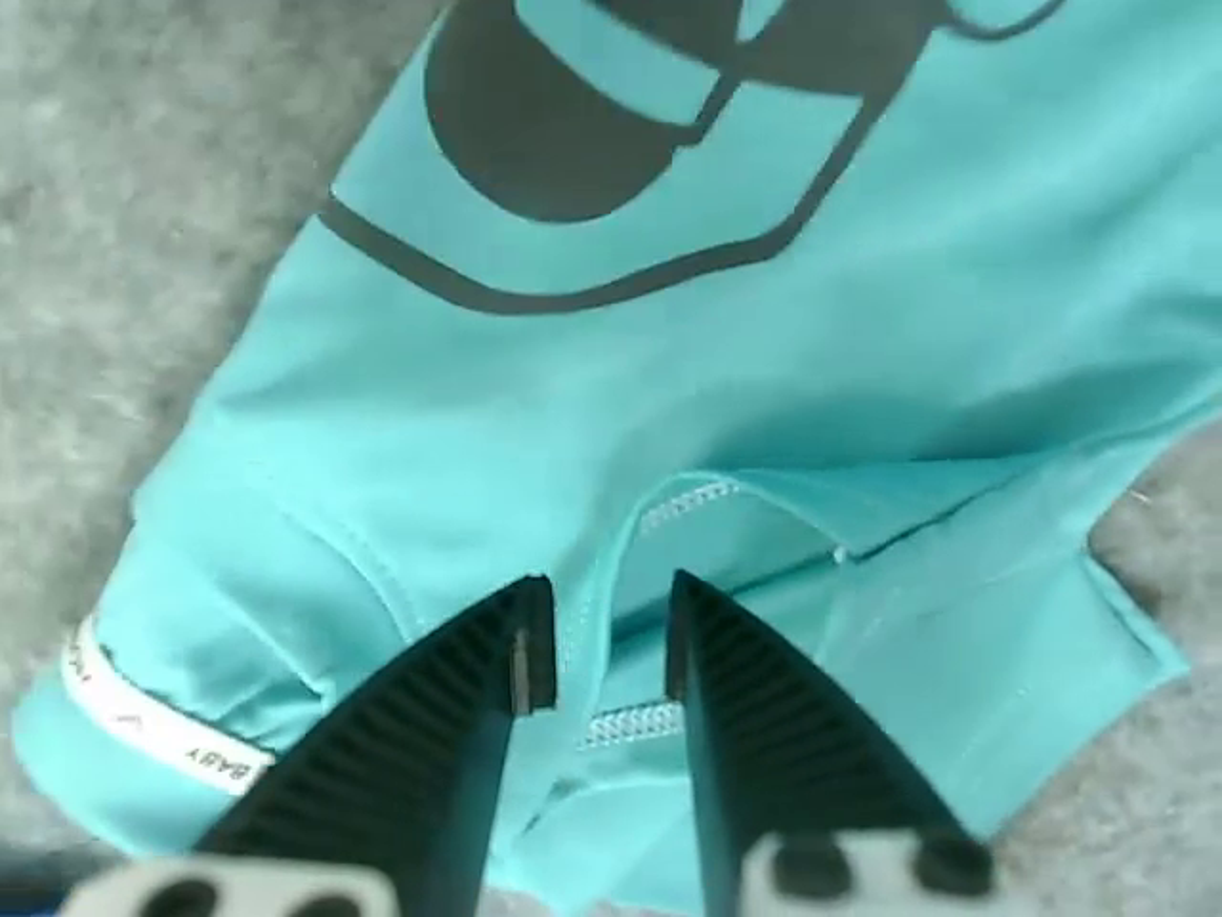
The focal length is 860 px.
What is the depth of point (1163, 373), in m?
0.154
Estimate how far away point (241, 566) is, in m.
0.142
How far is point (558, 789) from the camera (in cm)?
17.7
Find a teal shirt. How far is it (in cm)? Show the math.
Location: (764, 383)
Opposite edges: (165, 457), (1156, 457)
Span in pixels = 1156 - 165 = 991 px
Physical span ≈ 17.3 cm
Depth = focal length · physical span / span in pixels = 860 · 17.3 / 991 = 15.0 cm
